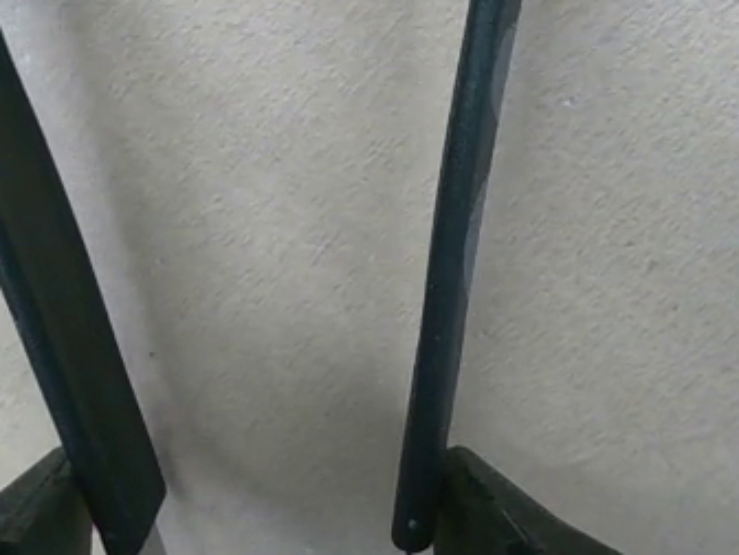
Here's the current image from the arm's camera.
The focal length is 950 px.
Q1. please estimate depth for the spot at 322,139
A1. 14.3 cm

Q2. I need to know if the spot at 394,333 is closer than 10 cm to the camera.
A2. No

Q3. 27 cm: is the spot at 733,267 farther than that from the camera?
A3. No

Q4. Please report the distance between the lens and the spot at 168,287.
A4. 15.0 cm

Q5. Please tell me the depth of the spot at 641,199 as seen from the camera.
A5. 14.3 cm

